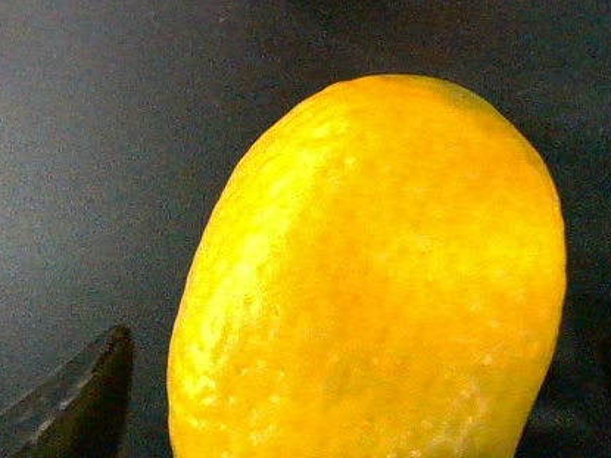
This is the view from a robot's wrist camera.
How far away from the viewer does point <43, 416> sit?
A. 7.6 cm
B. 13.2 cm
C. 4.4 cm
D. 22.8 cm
A.
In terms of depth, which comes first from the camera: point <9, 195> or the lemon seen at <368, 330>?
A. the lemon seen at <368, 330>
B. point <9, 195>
A.
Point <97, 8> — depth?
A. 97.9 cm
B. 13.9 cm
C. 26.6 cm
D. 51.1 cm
B.
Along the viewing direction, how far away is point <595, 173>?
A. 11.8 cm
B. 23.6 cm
A.
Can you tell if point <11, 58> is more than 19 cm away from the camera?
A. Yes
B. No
B.
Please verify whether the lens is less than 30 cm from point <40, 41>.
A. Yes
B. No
A.
